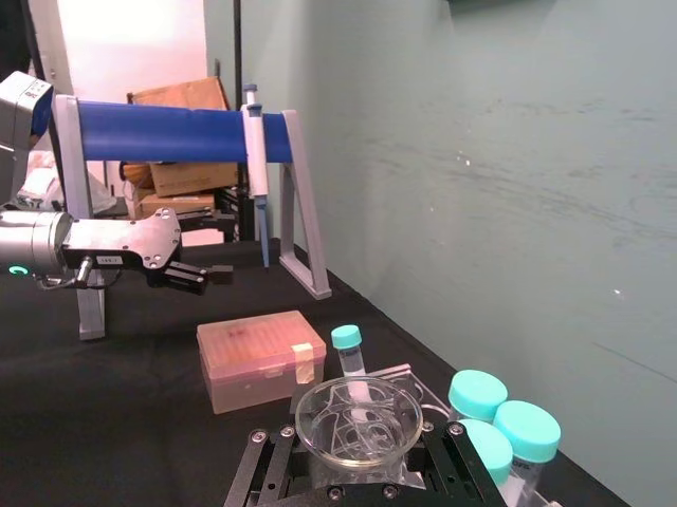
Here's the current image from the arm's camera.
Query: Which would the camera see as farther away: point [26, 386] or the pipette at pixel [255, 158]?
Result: The pipette at pixel [255, 158] is farther.
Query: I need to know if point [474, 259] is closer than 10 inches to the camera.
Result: No
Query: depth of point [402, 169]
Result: Maybe 38.5 inches.
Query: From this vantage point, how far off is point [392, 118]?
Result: Close to 38.9 inches.
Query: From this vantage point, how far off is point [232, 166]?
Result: Its depth is about 78.7 inches.
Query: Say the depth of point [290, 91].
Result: 58.4 inches or so.
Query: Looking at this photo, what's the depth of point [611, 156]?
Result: 22.4 inches, roughly.
